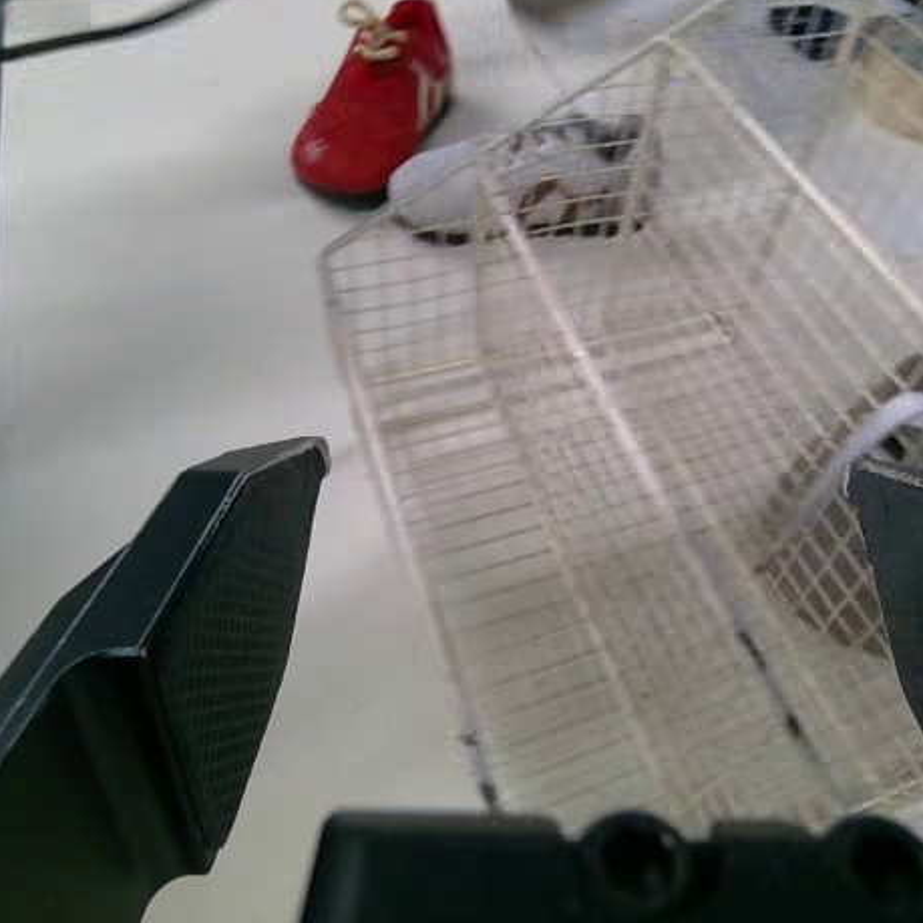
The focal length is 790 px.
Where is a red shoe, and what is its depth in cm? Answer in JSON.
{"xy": [387, 97], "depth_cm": 48.0}
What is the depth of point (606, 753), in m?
0.299
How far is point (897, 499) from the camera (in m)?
0.090
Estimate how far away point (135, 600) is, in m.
0.062
